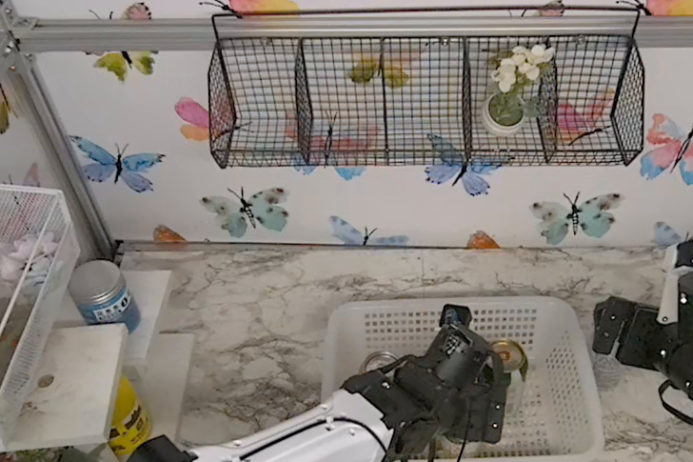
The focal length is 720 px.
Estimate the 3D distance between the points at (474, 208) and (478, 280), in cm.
12.0
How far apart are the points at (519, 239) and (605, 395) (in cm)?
33.0
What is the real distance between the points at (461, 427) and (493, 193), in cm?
49.8
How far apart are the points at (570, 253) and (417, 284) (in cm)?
27.1
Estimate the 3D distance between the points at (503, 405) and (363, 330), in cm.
29.7
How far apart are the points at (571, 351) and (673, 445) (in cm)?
19.4
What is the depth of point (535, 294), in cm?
117.4
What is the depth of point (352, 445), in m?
0.59
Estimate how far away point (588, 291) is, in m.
1.18
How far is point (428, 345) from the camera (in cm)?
69.8
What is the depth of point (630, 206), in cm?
119.3
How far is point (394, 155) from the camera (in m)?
0.98
